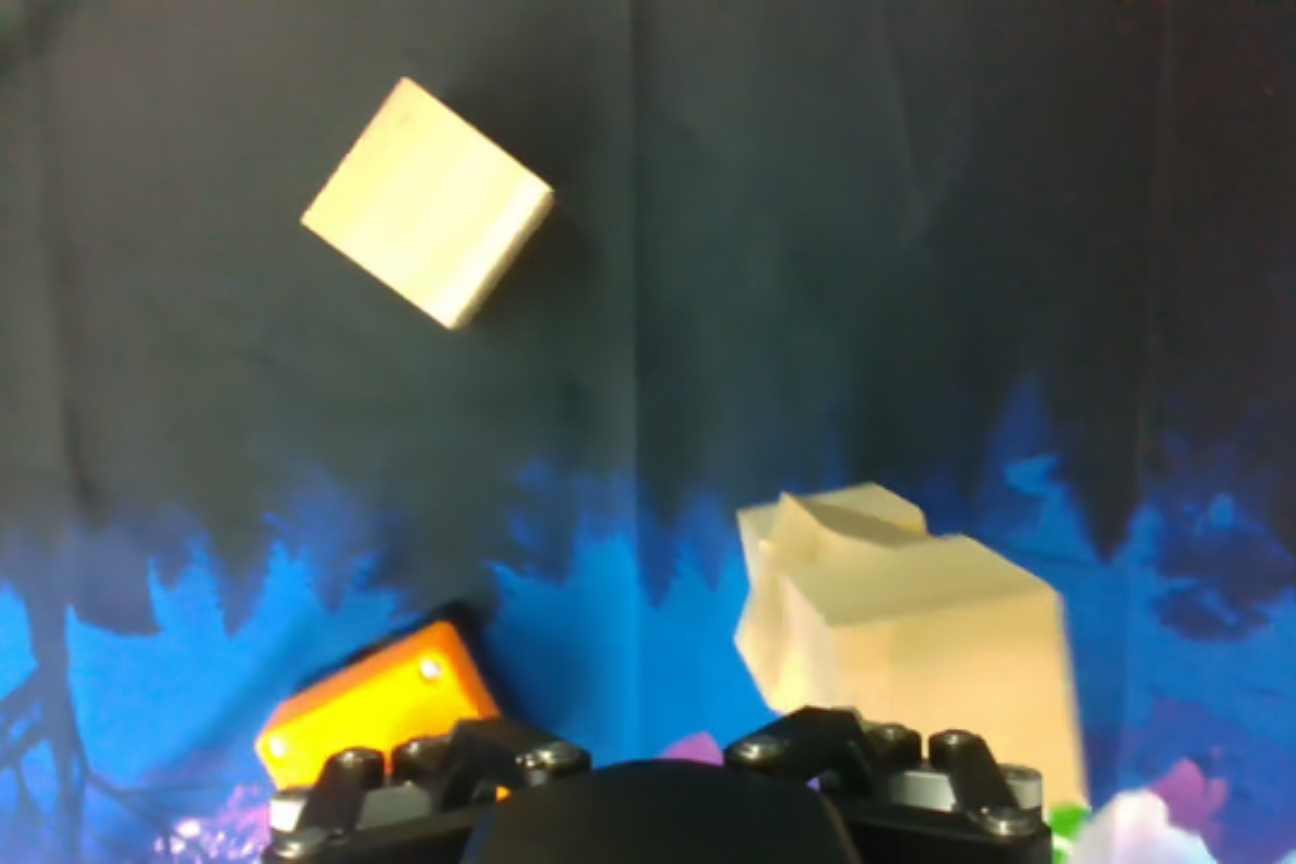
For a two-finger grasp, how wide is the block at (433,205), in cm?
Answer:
Somewhere near 6 cm.
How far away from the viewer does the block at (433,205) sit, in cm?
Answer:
Its depth is about 37 cm.
